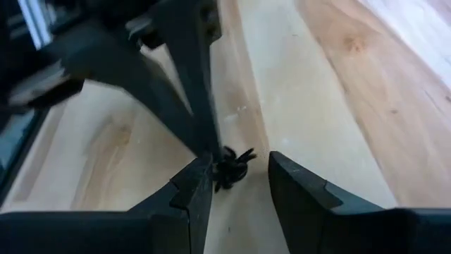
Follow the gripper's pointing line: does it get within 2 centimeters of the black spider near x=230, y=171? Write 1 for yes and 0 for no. 1
